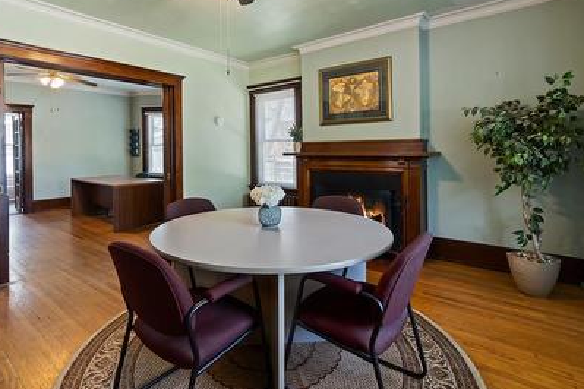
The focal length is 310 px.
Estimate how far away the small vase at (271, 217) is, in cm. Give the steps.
Edge pixels: (257, 215), (281, 215)
True size ≈ 15.7 cm
Size in pixels = 281 − 257 = 24 px
Depth = focal length × true size ÷ size in pixels = 310 × 15.7 ÷ 24 = 202.8 cm
